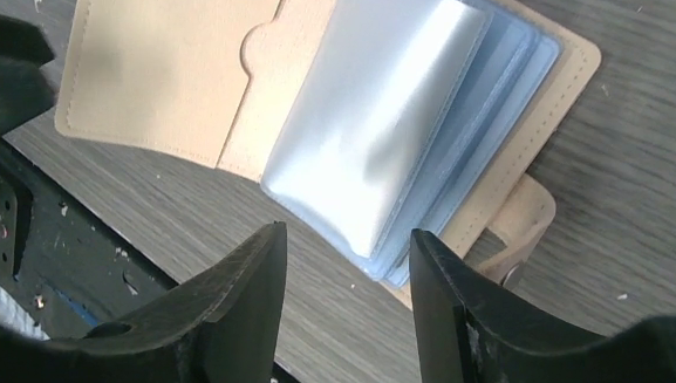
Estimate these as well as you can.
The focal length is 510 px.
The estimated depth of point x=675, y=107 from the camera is 5.0 inches.
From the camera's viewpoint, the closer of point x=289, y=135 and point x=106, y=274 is point x=289, y=135.
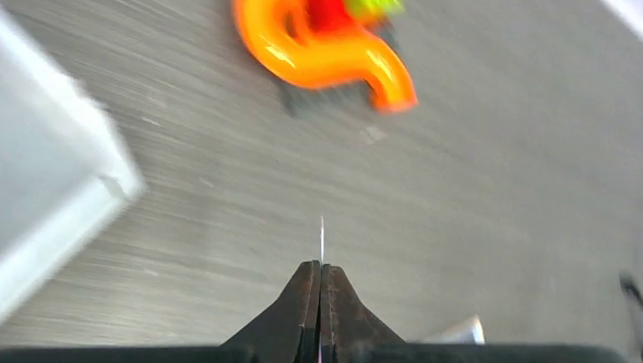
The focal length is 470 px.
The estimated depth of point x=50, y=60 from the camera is 11.7 inches.
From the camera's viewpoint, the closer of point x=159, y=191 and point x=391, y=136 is point x=159, y=191.
